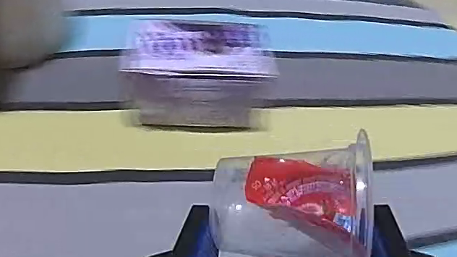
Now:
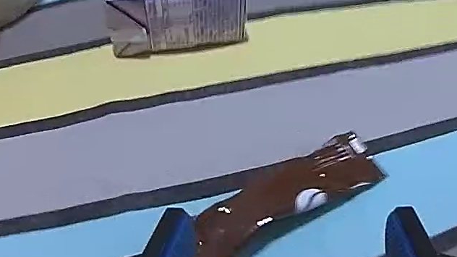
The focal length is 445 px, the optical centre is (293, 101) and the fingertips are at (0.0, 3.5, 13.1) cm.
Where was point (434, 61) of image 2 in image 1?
[436, 172]
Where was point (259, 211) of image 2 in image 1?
out of view
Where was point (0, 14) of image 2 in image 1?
[25, 55]
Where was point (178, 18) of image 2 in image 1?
[198, 99]
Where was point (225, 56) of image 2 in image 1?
[239, 141]
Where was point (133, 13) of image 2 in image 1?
[155, 87]
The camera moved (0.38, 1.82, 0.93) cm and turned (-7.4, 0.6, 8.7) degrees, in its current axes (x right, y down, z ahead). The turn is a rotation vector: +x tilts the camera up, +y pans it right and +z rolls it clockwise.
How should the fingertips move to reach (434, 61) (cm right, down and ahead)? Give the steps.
In image 1: (436, 172)
Lens distortion: too large to triangulate
Estimated depth: about 23.4 cm
Right of the camera: about 7.7 cm
Down from the camera: about -2.2 cm
From the fingertips = (right, down, depth) - fingertips = (7.7, -2.2, 23.4) - (0.0, 3.5, 13.1) = (7.7, -5.7, 10.3) cm
Between the fingers? no
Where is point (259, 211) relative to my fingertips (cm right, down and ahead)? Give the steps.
In image 1: out of view, so can't triangulate
Estimated depth: about 15.5 cm
Right of the camera = (x - centre x) * depth / focal length = (259 - 293) * 15.5 / 445 = -1.2 cm
Down from the camera = (y - centre y) * depth / focal length = (211 - 101) * 15.5 / 445 = 3.8 cm
From the fingertips = (right, down, depth) - fingertips = (-1.2, 3.8, 15.5) - (0.0, 3.5, 13.1) = (-1.2, 0.3, 2.4) cm
Between the fingers? no
